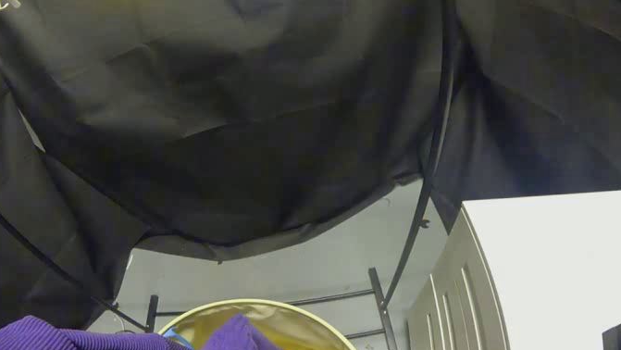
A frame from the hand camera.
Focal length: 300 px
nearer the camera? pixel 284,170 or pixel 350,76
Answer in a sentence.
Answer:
Pixel 350,76 is in front.
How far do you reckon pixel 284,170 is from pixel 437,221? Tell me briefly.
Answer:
About 62.4 cm.
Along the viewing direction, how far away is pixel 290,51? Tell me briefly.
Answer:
80.2 cm or so.
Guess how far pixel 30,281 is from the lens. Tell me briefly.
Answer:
60.7 cm, roughly.
